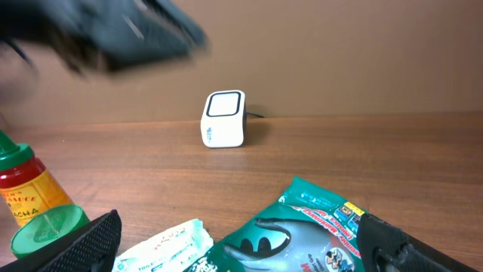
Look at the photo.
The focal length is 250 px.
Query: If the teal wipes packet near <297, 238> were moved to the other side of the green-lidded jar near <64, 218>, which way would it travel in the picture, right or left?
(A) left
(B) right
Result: A
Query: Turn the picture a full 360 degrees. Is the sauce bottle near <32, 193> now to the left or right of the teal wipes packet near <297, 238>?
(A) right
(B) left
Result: B
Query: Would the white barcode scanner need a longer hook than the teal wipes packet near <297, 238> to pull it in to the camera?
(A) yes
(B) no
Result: A
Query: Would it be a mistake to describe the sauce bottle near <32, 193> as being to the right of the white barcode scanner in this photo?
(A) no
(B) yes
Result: B
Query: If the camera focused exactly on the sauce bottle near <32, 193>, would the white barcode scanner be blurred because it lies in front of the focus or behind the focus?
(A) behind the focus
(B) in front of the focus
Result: A
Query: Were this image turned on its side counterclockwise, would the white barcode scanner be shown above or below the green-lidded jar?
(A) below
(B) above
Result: B
